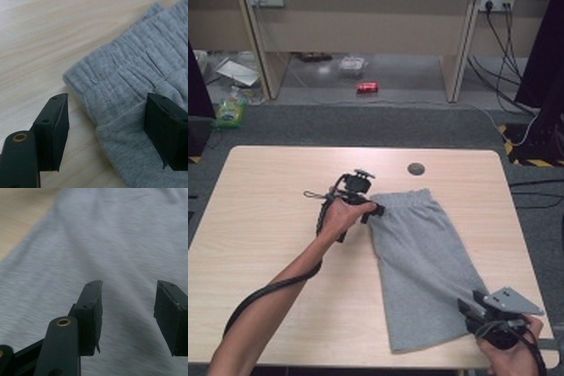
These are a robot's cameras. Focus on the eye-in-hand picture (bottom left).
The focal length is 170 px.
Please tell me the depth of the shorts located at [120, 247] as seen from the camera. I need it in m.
The depth is 0.214 m.
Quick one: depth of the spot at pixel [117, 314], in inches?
I'd estimate 6.5 in.
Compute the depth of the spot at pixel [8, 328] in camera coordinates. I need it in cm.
That's 16.7 cm.
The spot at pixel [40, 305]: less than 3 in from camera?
No
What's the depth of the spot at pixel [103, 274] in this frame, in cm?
19.3 cm or so.
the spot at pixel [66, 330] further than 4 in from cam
No
